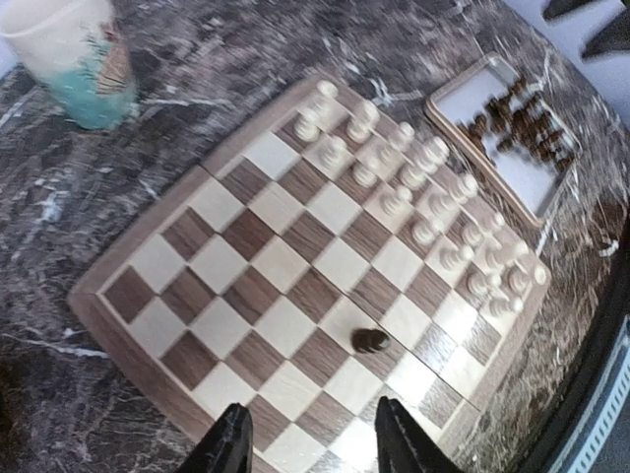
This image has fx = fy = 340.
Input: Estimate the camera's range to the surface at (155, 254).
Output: Roughly 21.7 cm.
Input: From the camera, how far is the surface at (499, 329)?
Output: Roughly 23.2 cm.
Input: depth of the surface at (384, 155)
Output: Roughly 25.4 cm.
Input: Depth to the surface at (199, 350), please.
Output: Roughly 20.4 cm.
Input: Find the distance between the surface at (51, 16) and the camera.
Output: Roughly 13.7 cm.
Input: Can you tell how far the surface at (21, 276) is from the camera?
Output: Roughly 22.3 cm.
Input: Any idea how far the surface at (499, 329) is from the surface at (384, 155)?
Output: Roughly 16.7 cm.
